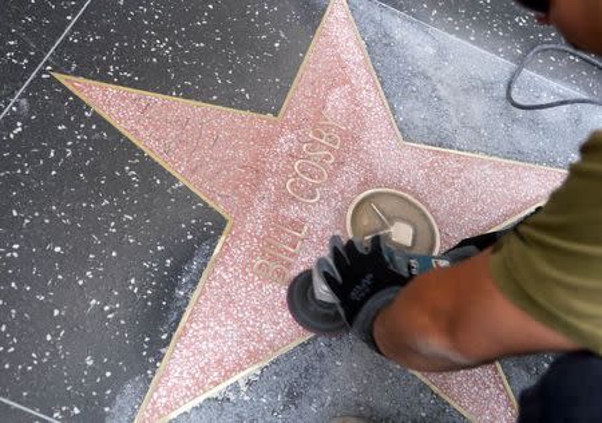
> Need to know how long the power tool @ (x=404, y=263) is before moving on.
I make the power tool @ (x=404, y=263) about 0.38 m.
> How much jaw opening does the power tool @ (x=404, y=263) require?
It measures about 0.12 m.
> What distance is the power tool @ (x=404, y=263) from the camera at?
It's 1.30 m away.
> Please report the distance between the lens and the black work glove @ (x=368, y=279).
It's roughly 1.25 m from the lens.
